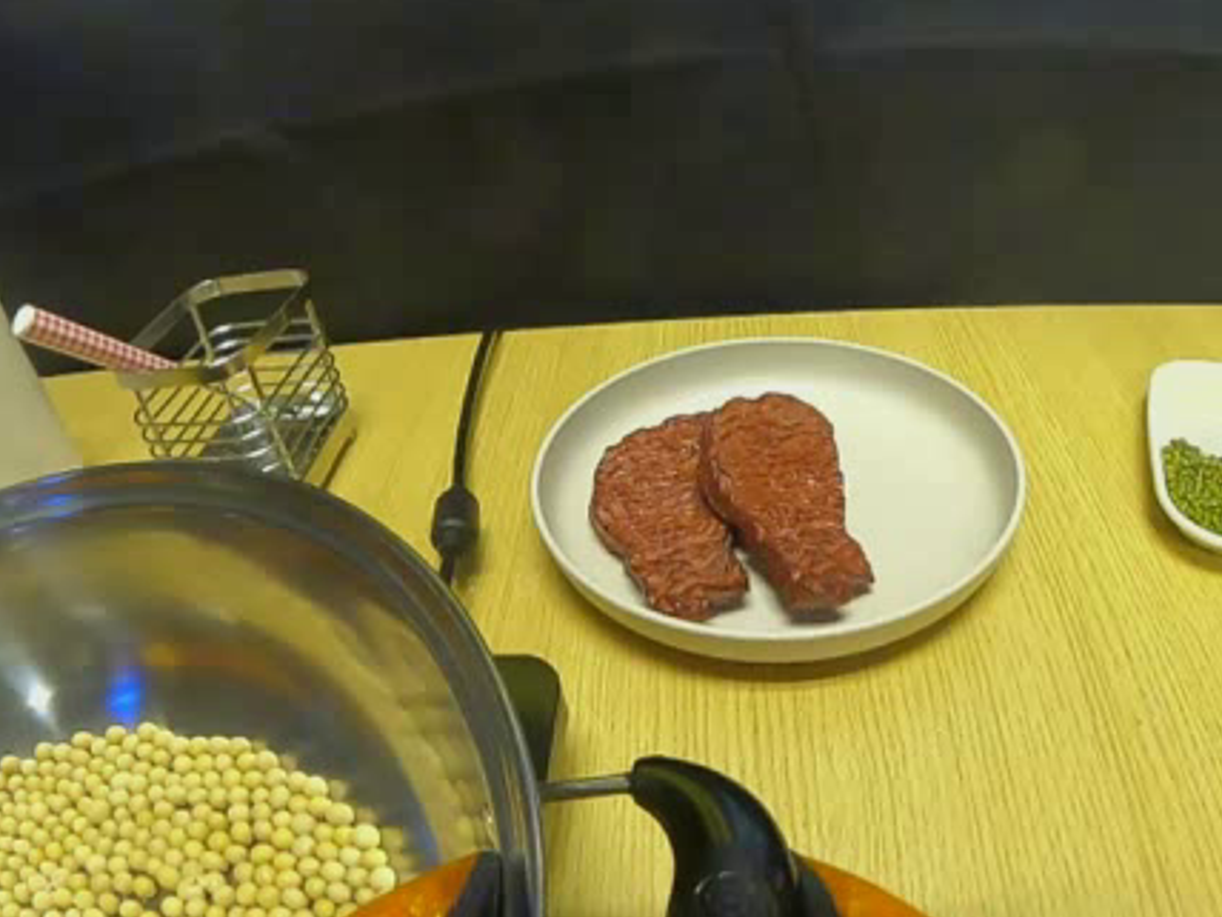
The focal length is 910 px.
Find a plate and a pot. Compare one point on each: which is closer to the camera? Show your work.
Plate: pixel (929, 455), depth ≈ 40.0 cm
Pot: pixel (167, 592), depth ≈ 22.9 cm
Comparison: 22.9 < 40.0
Closer: pot
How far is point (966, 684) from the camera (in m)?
0.307
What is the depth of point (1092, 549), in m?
0.351
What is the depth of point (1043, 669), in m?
0.306
